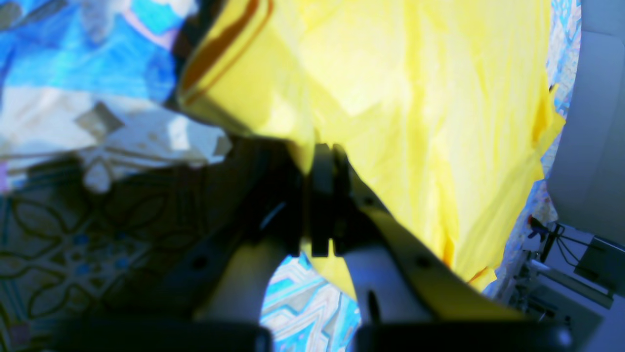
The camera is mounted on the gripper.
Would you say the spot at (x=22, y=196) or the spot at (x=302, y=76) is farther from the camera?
The spot at (x=302, y=76).
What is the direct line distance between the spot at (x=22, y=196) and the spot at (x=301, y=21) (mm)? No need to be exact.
99 mm.
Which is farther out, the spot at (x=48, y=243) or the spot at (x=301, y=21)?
The spot at (x=301, y=21).
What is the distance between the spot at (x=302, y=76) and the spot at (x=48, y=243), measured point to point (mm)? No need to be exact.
92 mm.
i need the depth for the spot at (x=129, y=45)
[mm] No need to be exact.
68 mm.
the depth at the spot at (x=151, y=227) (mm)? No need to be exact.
84 mm.
